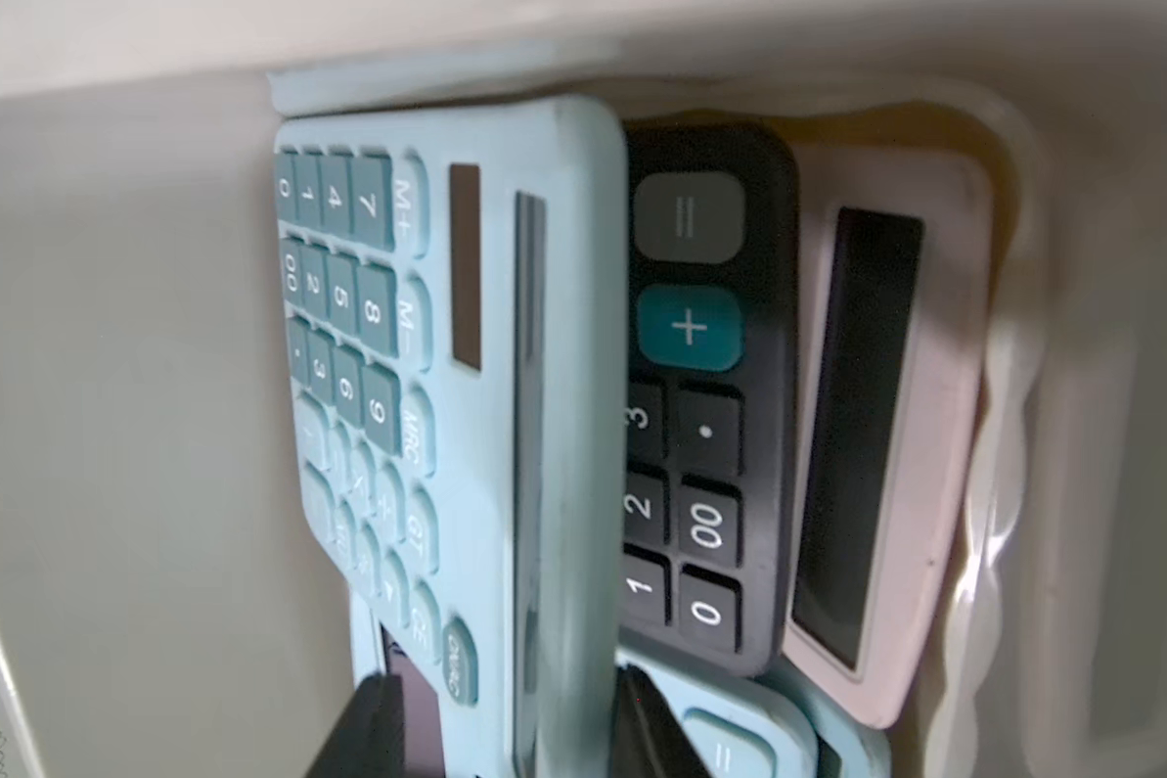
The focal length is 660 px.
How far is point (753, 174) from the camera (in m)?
0.129
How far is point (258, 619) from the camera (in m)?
0.214
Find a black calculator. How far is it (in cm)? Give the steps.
Position in the image: (704, 409)
Edge pixels: (706, 661), (714, 126)
Apparent span = sqrt((714 - 706)^2 + (661 - 126)^2) = 535 px
True span: about 11.8 cm
Distance from the camera = focal length * true span / apparent span = 660 * 11.8 / 535 = 14.6 cm
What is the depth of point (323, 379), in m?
0.170
